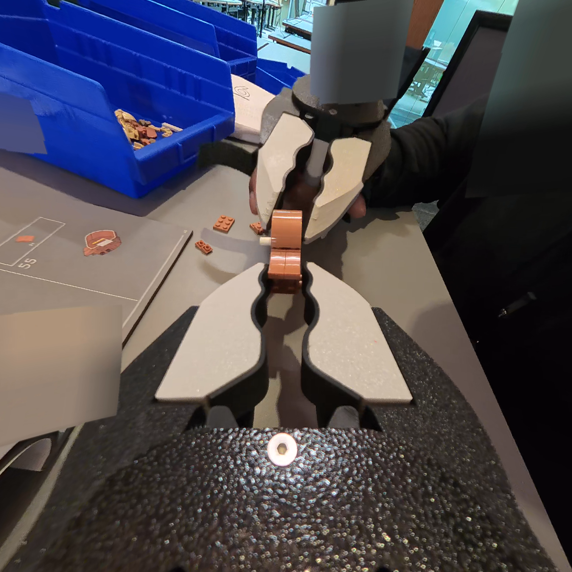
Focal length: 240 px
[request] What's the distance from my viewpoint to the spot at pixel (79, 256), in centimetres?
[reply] 20 centimetres
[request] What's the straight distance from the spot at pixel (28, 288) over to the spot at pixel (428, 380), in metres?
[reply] 0.25 metres
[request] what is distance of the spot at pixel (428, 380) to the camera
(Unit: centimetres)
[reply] 7 centimetres
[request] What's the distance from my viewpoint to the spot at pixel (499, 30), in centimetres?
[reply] 57 centimetres
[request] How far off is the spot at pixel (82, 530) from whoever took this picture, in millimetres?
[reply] 39 millimetres
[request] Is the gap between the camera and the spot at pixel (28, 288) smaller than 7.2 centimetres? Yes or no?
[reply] no
